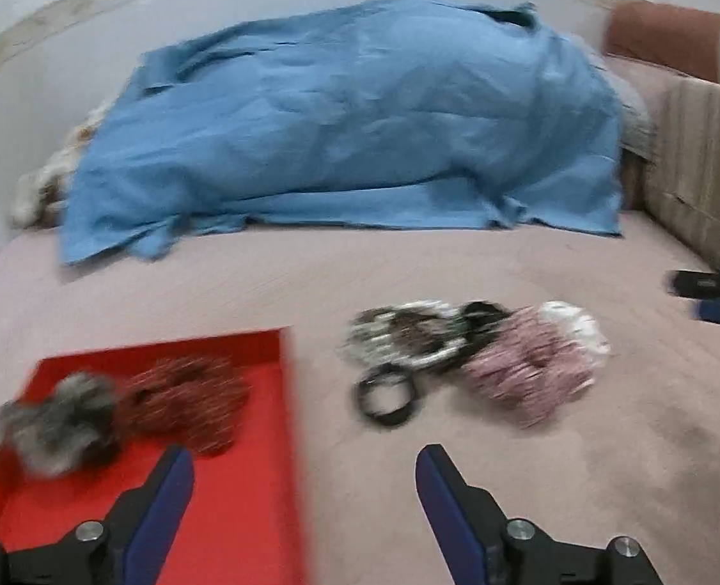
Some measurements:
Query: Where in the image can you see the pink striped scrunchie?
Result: (527,370)
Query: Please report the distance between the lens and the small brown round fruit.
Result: This image doesn't seem to have a small brown round fruit in it.
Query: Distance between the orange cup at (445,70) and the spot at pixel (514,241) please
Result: I don't see any orange cup in this image.
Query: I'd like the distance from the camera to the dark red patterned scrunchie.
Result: Around 23.6 centimeters.
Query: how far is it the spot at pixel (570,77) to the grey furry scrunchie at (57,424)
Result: Around 83.2 centimeters.
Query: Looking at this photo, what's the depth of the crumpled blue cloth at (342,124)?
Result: Around 53.4 centimeters.
